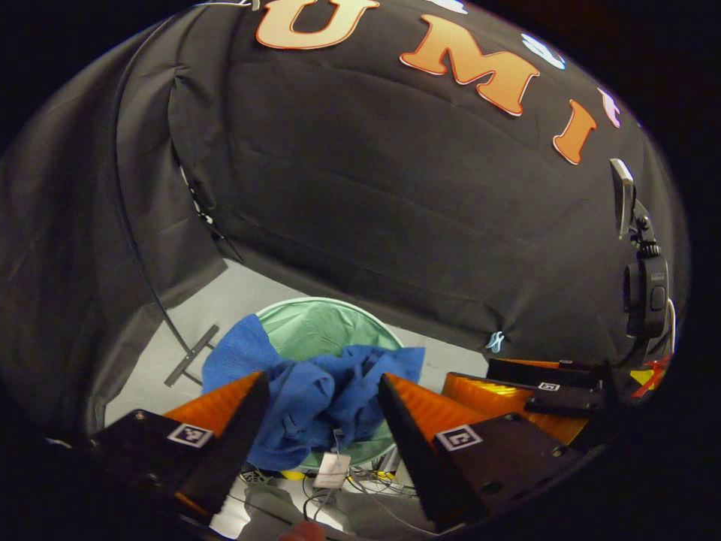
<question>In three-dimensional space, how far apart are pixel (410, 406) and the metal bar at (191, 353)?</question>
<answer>A string stretched from pixel (410, 406) to the metal bar at (191, 353) would measure 83.6cm.</answer>
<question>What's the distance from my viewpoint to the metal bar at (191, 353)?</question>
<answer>The distance from the camera to the metal bar at (191, 353) is 63.3cm.</answer>
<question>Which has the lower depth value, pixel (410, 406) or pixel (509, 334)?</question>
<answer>Between pixel (509, 334) and pixel (410, 406), the nearer to the camera turns out to be pixel (410, 406).</answer>
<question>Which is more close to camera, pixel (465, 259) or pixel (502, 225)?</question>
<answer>In this photo, of pixel (465, 259) and pixel (502, 225), the one closer to the camera is pixel (502, 225).</answer>
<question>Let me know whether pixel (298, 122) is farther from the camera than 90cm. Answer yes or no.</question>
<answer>No</answer>
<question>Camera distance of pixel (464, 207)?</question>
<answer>Relative to the camera, pixel (464, 207) sits at a depth of 64.6cm.</answer>
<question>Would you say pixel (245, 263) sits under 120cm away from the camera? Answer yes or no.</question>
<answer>Yes</answer>
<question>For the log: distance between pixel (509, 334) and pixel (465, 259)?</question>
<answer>The distance from pixel (509, 334) to pixel (465, 259) is 67.7cm.</answer>
